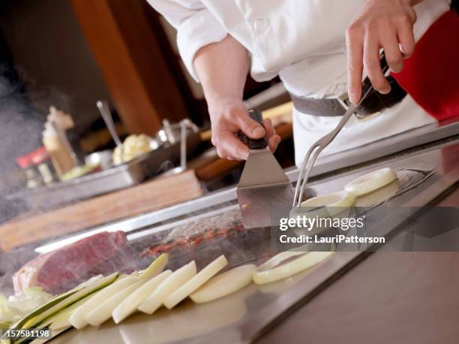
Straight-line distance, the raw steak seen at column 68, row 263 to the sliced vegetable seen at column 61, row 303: 0.26 meters.
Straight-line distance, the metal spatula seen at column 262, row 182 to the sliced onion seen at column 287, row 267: 0.31 meters.
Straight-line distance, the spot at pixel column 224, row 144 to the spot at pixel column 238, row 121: 0.05 meters.
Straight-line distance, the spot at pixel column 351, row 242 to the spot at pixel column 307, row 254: 0.05 meters.
